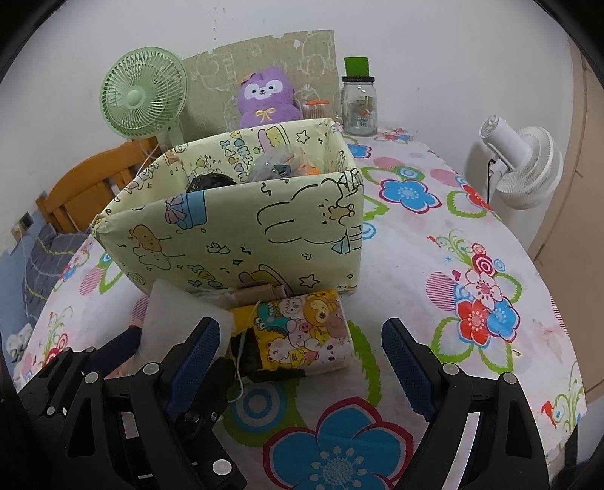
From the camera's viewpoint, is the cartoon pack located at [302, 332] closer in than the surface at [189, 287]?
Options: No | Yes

Yes

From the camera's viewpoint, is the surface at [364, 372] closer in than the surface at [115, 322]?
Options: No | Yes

Yes

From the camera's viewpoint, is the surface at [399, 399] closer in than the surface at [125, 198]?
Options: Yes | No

Yes

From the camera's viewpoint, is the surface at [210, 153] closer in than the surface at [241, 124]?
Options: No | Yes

Yes

